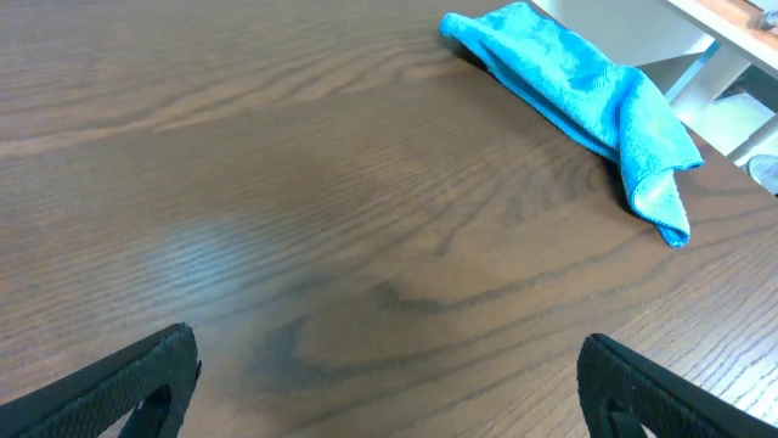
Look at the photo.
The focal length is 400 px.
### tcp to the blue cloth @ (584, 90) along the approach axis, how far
31.8 cm.

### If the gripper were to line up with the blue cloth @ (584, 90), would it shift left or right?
Right.

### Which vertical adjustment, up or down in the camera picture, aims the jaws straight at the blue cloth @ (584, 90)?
Up.

